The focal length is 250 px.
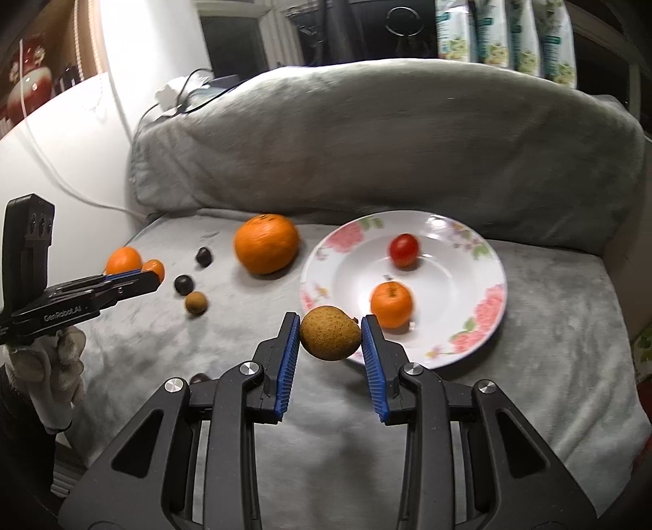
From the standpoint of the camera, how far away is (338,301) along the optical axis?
21.6cm

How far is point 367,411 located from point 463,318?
10.3cm

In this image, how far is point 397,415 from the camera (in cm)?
6.2

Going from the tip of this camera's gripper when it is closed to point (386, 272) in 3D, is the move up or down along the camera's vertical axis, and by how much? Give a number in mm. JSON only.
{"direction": "up", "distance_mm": 21}

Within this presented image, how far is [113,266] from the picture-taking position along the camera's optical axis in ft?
0.92

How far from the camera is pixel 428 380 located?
68 millimetres

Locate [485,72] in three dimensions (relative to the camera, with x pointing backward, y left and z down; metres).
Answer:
(-0.146, -0.144, -0.168)

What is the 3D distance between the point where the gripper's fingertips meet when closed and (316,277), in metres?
0.10

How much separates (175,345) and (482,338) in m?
0.28

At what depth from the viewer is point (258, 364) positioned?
0.252 feet

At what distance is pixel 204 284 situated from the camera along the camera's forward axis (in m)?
0.28

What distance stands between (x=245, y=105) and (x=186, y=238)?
0.796ft

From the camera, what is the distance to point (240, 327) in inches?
8.99

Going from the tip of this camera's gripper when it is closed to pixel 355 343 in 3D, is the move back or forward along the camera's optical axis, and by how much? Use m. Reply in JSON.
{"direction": "back", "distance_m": 0.020}

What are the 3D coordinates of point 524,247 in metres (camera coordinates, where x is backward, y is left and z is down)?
(-0.227, -0.231, -0.012)

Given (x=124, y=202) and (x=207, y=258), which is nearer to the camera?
(x=207, y=258)

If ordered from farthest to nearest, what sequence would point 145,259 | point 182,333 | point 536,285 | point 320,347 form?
point 145,259 > point 182,333 > point 536,285 > point 320,347

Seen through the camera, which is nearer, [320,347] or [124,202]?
[320,347]

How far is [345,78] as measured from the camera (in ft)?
0.65

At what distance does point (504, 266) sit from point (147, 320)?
0.42 m

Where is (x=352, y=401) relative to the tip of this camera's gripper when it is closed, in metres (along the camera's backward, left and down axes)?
(-0.030, -0.017, 0.067)

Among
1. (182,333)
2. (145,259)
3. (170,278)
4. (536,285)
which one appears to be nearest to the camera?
(536,285)

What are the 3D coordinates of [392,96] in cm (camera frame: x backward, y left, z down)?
(-19.5, -6.0, -15.0)

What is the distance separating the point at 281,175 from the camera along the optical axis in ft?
0.96

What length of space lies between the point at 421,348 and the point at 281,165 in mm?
244

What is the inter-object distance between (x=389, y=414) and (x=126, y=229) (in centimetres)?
60.0

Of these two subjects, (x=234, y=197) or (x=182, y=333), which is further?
(x=234, y=197)
